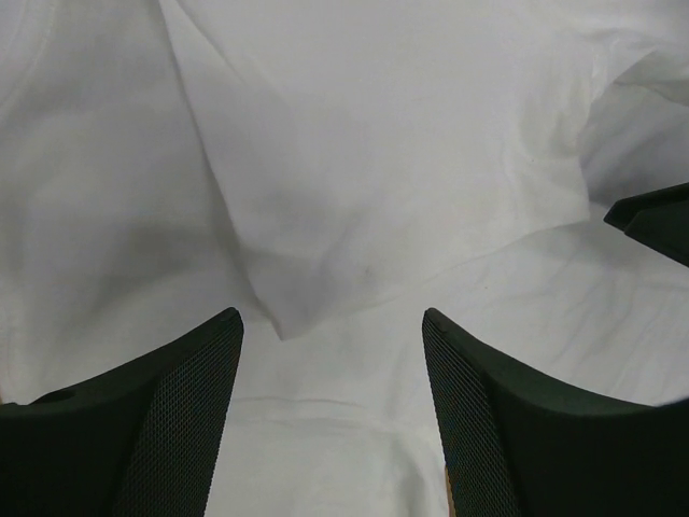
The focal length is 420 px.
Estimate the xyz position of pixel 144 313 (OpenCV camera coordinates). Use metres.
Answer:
(-0.082, 0.020, 0.169)

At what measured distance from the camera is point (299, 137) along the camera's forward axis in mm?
168

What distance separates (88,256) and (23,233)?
0.068 ft

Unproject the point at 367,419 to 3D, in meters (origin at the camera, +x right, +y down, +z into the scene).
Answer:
(0.012, 0.089, 0.241)

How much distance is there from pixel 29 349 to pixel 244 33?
140 mm

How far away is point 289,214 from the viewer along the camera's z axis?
0.179 m

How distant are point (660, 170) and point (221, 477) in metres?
0.321

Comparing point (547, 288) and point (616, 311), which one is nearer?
point (547, 288)

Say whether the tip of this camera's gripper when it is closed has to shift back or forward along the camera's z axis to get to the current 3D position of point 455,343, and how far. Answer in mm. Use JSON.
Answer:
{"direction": "back", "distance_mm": 42}

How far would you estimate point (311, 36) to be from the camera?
15.6 cm

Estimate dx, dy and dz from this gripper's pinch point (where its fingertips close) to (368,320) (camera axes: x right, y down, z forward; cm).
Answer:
(1.7, 1.0, 6.8)

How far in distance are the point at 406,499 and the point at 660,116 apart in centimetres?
28.9

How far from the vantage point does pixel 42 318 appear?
6.05 inches

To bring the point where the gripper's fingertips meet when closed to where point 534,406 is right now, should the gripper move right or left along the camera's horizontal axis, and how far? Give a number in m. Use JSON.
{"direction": "right", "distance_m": 0.035}

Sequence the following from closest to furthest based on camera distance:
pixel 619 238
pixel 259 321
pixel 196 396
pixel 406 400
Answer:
pixel 196 396
pixel 259 321
pixel 406 400
pixel 619 238

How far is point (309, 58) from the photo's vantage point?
6.25 inches

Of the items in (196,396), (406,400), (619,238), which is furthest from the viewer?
(619,238)

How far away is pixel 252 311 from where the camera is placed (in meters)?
0.188

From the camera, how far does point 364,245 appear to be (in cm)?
20.0

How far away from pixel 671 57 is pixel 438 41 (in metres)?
0.152

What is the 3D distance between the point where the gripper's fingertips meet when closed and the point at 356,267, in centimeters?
5.7

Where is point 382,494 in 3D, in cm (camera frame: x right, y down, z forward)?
(2.3, 14.9, 26.9)

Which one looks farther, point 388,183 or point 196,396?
point 388,183

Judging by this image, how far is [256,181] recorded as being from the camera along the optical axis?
0.168 m

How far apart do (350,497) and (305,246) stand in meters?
0.168

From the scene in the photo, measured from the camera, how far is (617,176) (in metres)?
0.255
